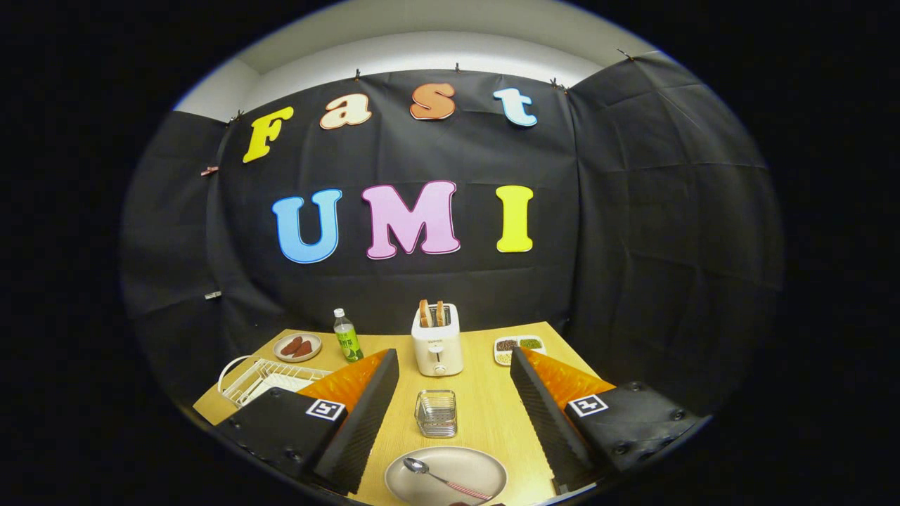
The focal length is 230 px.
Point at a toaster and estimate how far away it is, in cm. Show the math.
Location: (436, 340)
Endpoints: (413, 342), (459, 337)
Size in the image = √((459 - 413)² + (342 - 337)²) = 46 px
True size ≈ 11.3 cm
Distance = focal length × true size / size in the image = 230 × 11.3 / 46 = 56.5 cm
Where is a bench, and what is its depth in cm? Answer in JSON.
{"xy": [491, 414], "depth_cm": 40.1}
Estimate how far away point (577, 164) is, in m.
0.890
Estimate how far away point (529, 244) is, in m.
0.910
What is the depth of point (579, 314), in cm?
101.3
